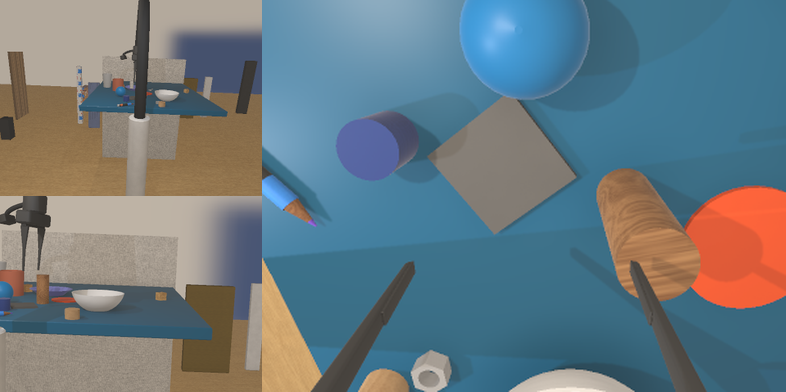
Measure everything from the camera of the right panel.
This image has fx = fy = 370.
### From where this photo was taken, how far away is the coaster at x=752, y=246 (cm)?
Approx. 24.7 cm.

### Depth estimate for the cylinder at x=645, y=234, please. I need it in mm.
Approx. 160 mm.

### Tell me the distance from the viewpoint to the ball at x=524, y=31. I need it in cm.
Approx. 15.2 cm.

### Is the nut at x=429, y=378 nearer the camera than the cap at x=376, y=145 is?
No.

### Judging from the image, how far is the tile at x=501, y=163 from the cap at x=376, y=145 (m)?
Approx. 0.075 m.

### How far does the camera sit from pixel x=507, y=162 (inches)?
Approx. 9.4 in.

